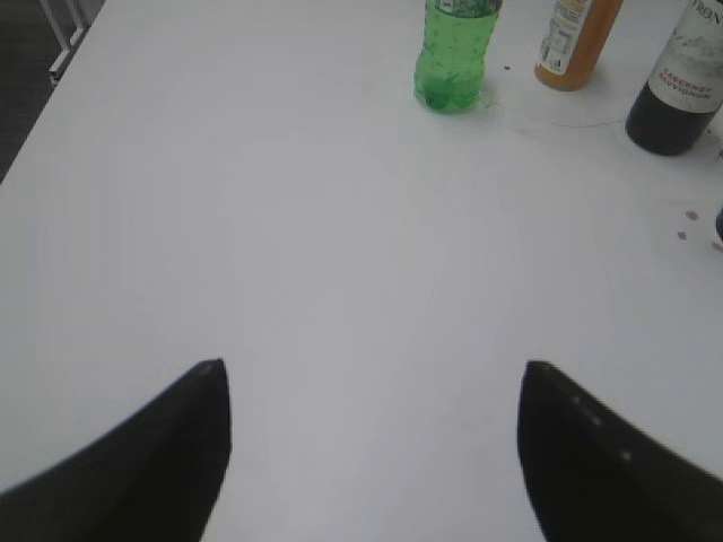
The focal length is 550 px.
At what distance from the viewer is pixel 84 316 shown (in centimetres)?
37.6

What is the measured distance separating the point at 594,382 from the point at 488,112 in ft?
0.958

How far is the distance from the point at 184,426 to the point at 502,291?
339 millimetres

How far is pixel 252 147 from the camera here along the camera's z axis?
0.497 metres

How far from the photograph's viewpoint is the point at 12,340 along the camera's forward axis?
36.2cm

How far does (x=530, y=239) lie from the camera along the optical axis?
1.453 feet

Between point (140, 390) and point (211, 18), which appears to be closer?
point (140, 390)

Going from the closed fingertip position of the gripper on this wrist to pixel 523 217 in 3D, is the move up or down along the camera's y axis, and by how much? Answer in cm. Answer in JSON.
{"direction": "up", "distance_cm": 6.4}

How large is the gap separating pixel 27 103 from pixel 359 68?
4.962 ft

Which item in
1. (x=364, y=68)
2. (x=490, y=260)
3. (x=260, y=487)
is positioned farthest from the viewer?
(x=364, y=68)

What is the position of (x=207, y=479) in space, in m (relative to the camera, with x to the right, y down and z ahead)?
(-0.030, 0.043, 0.107)

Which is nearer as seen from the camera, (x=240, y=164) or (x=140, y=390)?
(x=140, y=390)

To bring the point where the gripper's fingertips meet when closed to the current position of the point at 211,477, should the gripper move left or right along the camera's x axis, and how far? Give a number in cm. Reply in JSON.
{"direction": "left", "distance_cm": 3.2}

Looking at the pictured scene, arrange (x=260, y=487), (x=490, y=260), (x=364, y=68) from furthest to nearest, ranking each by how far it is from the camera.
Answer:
(x=364, y=68) > (x=490, y=260) > (x=260, y=487)

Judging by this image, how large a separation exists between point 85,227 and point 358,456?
0.271 meters

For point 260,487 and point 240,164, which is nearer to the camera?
point 260,487

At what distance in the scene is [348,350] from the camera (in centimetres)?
37.0

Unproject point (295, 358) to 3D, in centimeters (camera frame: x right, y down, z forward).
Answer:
(-4.6, 6.8, 36.4)

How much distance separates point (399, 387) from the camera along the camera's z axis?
13.97 inches

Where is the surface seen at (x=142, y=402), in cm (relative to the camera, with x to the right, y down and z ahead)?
(-13.5, 9.0, 34.0)

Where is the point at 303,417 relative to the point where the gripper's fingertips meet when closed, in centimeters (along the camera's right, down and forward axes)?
(-4.0, 6.7, 21.9)

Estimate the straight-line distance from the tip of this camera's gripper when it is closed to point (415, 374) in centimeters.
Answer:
24.7

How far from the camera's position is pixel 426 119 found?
0.538 metres

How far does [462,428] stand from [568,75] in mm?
385

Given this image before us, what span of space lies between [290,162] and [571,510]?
0.427 meters

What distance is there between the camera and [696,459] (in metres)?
0.336

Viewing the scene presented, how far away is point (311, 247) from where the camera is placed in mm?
425
